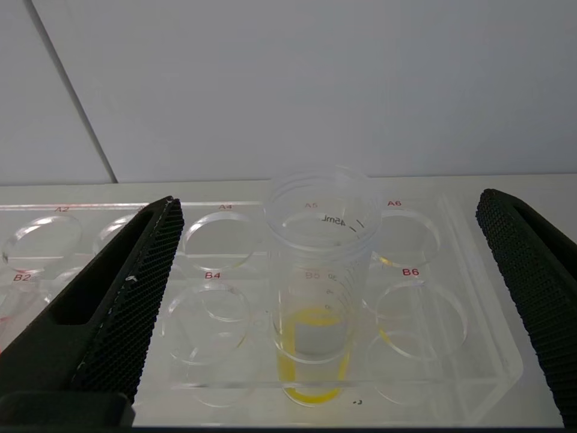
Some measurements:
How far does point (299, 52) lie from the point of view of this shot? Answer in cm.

22.5cm

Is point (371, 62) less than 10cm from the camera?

No

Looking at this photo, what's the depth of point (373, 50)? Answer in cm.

22.3cm

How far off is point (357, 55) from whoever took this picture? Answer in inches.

8.9in

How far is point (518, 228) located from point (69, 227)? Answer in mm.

266mm

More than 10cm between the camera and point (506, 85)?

Yes

